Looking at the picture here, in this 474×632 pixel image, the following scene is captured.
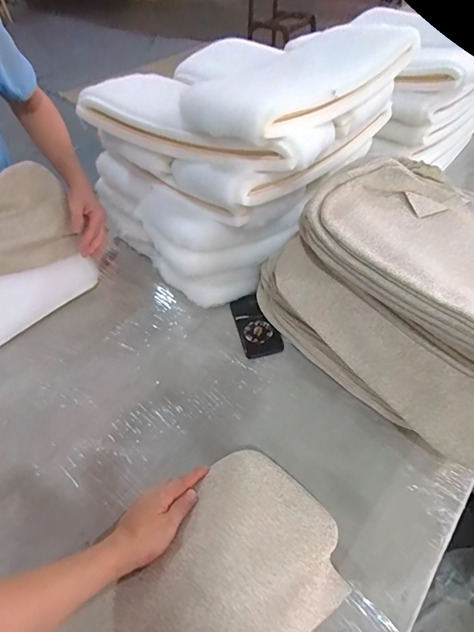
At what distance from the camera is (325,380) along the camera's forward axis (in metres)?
0.76

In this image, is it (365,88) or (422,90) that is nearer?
(365,88)

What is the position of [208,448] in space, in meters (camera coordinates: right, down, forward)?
(-0.048, 0.228, 0.697)

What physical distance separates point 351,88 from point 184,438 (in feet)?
2.15

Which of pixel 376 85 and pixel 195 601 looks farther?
pixel 376 85

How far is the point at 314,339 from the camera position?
73.6 cm

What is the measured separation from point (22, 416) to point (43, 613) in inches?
17.42

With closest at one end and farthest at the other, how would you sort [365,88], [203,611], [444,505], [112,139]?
[203,611], [444,505], [365,88], [112,139]

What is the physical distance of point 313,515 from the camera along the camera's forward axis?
54.2cm

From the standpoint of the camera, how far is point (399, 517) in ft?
1.96

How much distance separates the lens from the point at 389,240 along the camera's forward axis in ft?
1.88

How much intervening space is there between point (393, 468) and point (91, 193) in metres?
0.83

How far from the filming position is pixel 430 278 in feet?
1.67

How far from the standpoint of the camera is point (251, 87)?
61.7cm

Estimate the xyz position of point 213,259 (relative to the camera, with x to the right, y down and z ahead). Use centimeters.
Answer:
(-4.7, -11.1, 79.0)

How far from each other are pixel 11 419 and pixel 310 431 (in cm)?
55.3

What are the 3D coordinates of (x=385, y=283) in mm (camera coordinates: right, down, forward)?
(194, -43, 527)

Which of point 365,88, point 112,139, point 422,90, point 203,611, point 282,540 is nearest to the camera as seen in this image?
point 203,611

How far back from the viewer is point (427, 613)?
109.4 cm

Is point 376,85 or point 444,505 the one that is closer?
point 444,505

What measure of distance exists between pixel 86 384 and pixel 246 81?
617 mm

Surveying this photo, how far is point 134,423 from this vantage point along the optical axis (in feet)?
2.40

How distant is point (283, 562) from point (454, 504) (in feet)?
0.99
